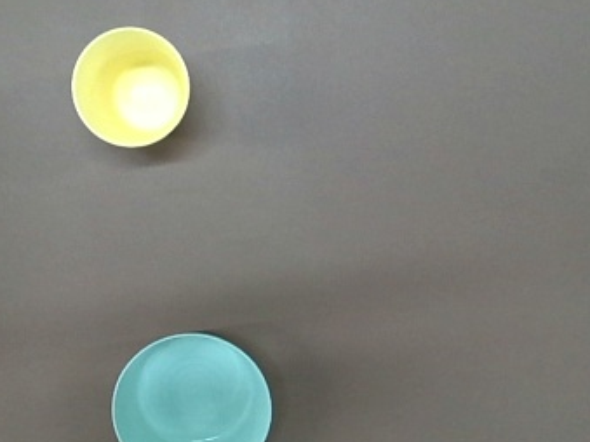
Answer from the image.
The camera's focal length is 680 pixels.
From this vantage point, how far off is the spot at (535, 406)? 568mm.
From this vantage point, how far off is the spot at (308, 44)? 511mm.
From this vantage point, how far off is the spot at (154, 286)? 527mm.
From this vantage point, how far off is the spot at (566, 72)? 532mm.
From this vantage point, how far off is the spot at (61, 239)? 515mm.
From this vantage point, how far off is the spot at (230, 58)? 508mm.
